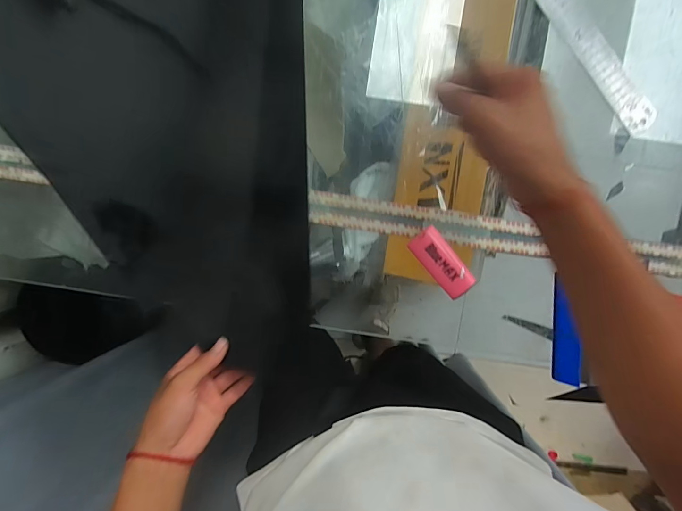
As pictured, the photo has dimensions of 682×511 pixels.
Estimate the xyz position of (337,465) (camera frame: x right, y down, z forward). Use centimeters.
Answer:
(-0.3, 17.2, 30.3)

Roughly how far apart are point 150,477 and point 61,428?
51.5cm

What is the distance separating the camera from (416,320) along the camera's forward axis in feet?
4.440

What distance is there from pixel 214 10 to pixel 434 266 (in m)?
1.422

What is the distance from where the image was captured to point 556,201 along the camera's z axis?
0.285 metres

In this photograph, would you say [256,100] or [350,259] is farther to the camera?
[256,100]

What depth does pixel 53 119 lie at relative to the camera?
3.329ft

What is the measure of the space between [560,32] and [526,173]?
274 mm

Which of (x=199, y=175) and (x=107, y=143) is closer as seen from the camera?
(x=107, y=143)

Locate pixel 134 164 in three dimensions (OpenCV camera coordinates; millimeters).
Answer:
(-714, -315, 1279)

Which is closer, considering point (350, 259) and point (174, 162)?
point (350, 259)

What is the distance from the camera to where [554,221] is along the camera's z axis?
0.969 ft

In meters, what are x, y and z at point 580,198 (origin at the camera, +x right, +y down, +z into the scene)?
(0.177, -0.042, 0.273)

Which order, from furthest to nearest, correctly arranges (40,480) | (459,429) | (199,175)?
1. (199,175)
2. (40,480)
3. (459,429)

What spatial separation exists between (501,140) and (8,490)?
0.869 metres

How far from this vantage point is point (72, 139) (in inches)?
43.07

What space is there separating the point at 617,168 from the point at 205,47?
158.9 centimetres

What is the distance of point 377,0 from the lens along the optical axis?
0.786 m

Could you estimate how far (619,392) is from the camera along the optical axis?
0.300 meters

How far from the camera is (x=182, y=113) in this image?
4.601 feet

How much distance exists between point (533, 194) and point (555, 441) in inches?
59.02

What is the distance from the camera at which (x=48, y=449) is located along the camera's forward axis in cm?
67.3

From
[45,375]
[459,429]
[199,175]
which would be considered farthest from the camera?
[199,175]
